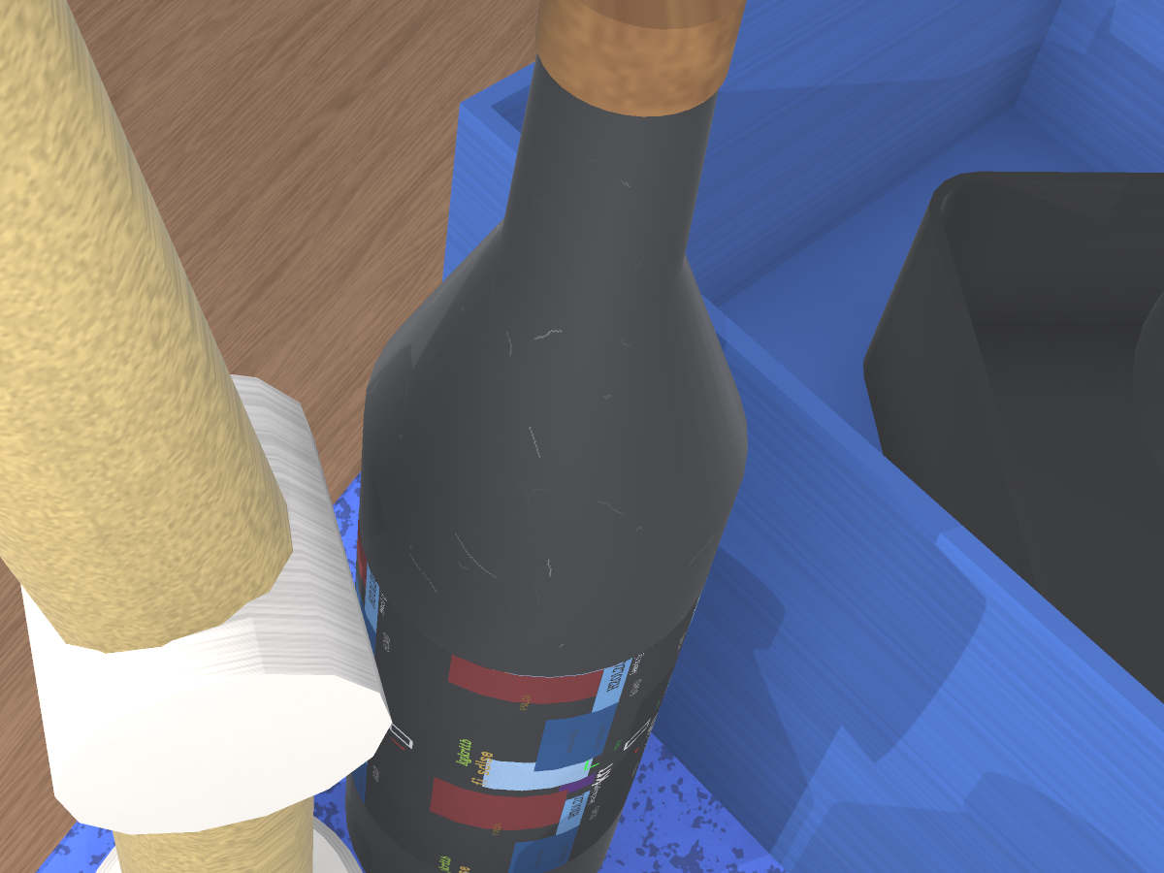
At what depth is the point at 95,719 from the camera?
0.898 feet

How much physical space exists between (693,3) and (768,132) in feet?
0.969

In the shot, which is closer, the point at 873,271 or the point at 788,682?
the point at 788,682

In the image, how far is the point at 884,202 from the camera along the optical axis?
0.653 meters

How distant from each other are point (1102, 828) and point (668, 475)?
132mm

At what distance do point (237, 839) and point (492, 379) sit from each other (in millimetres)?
107

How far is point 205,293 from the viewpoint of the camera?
1410 millimetres

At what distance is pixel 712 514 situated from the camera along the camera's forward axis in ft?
1.110

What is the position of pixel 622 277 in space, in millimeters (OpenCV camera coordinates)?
(7, -26, 292)

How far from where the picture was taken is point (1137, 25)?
62.9 centimetres

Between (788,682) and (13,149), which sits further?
(788,682)

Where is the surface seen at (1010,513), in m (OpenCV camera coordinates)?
(0.116, 0.021, 0.485)

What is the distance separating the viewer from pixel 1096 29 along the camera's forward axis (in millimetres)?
643

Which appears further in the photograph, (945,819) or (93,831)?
(93,831)

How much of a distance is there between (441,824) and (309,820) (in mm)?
57

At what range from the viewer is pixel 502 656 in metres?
0.352

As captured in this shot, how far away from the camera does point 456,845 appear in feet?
1.417

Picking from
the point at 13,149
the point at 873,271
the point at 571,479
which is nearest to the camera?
the point at 13,149

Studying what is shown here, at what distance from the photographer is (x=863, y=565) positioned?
39.4cm

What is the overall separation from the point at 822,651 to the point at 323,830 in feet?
0.448

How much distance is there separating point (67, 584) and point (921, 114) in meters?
0.438

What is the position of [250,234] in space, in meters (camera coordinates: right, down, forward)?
(-0.270, -0.165, 1.451)

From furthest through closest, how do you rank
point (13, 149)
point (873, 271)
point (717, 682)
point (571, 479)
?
point (873, 271) > point (717, 682) > point (571, 479) > point (13, 149)
